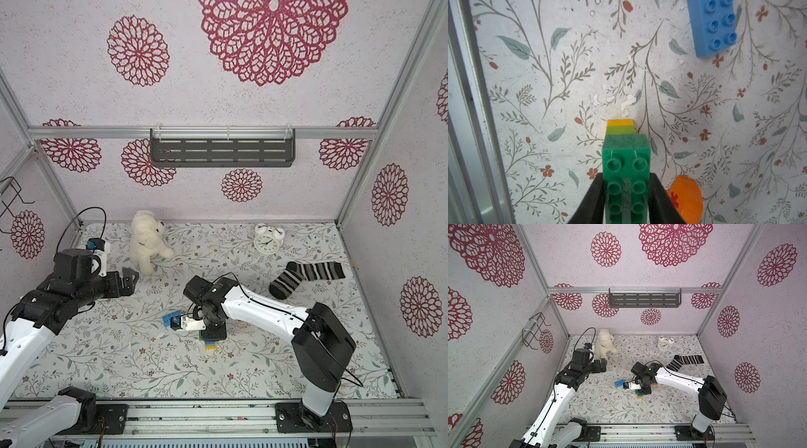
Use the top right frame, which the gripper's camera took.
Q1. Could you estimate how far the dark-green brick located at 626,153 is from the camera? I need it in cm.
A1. 7.8cm

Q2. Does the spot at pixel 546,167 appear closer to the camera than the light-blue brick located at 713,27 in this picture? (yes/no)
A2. no

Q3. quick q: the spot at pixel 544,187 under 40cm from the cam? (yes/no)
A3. yes

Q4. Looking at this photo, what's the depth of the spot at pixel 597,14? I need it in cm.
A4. 13.1cm

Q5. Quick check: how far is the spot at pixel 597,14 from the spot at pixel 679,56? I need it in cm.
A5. 9.9cm

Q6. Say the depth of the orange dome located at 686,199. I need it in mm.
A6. 171mm

